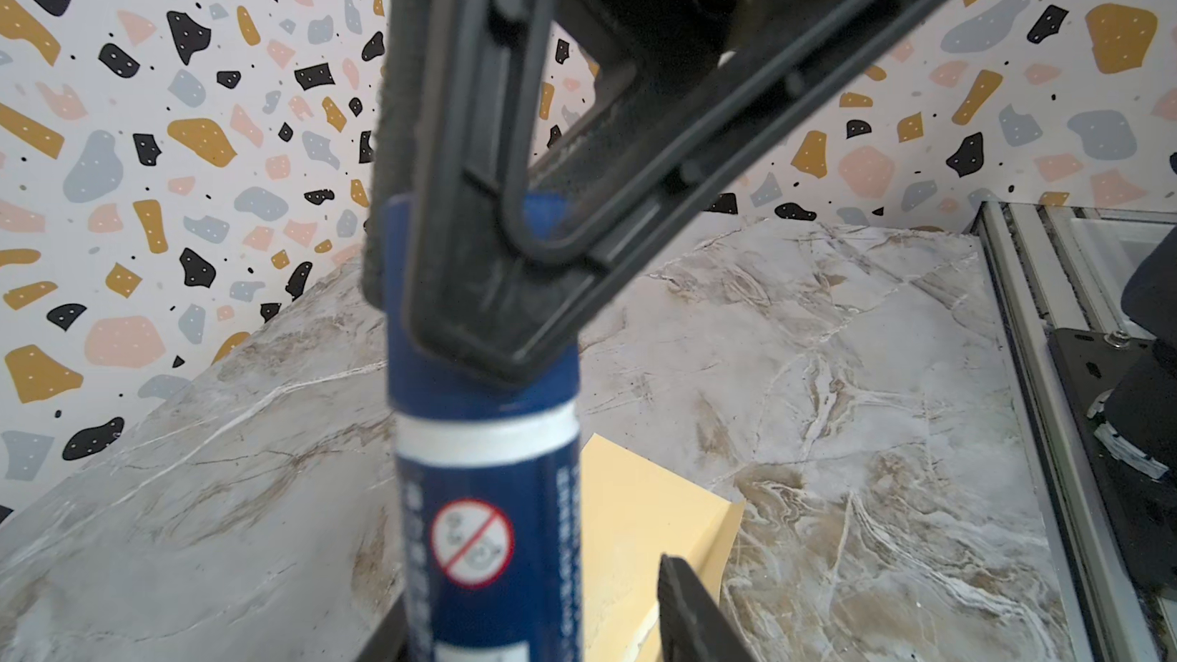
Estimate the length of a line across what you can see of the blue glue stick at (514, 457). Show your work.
Real size ~ 2.2 cm
Edges: (396, 462), (579, 455)
Size in the image = sqrt((579 - 396)**2 + (462 - 455)**2) = 183 px
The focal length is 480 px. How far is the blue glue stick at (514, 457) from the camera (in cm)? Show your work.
Distance = focal length * real size / size in the image = 480 * 2.2 / 183 = 5.8 cm
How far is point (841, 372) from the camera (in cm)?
38.9
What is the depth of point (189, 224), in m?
0.508
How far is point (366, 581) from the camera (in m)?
0.318
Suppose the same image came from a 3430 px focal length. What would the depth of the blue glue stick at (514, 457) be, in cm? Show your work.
Distance = focal length * real size / size in the image = 3430 * 2.2 / 183 = 41.2 cm
